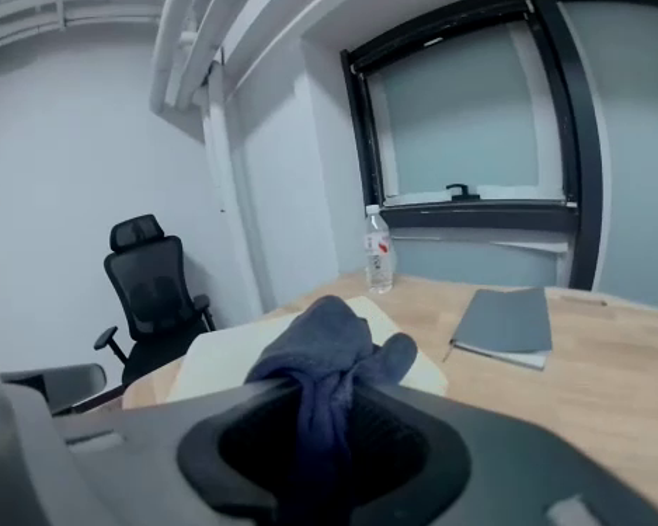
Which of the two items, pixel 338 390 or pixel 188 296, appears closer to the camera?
pixel 338 390

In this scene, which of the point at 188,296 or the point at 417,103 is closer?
the point at 417,103

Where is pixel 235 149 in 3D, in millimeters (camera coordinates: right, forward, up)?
(-668, 1357, 818)

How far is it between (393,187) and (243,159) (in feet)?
3.460

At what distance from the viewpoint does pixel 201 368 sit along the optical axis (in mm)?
259

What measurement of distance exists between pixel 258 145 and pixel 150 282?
1082 mm

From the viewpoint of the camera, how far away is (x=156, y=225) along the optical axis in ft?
3.630

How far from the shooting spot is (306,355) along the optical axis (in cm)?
9.6

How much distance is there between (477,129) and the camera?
673mm

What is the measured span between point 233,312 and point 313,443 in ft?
6.091

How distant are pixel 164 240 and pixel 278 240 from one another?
0.741 m

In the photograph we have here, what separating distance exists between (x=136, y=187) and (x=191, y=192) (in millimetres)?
407

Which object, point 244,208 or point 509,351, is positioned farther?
point 244,208

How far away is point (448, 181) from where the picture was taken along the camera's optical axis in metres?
0.831

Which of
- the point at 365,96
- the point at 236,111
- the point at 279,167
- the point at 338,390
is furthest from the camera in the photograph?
the point at 236,111

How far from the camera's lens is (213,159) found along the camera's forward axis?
120.4 cm

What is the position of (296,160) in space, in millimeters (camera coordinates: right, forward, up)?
(-156, 975, 498)

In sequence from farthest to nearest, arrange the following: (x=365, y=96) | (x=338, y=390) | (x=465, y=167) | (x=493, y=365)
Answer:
(x=365, y=96) → (x=465, y=167) → (x=493, y=365) → (x=338, y=390)

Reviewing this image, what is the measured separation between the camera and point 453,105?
0.700m

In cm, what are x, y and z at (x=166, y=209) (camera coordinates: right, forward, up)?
(-118.7, 131.7, 40.2)

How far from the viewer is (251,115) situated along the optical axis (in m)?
1.156

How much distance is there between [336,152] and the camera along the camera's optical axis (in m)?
0.898

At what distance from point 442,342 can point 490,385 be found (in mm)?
110
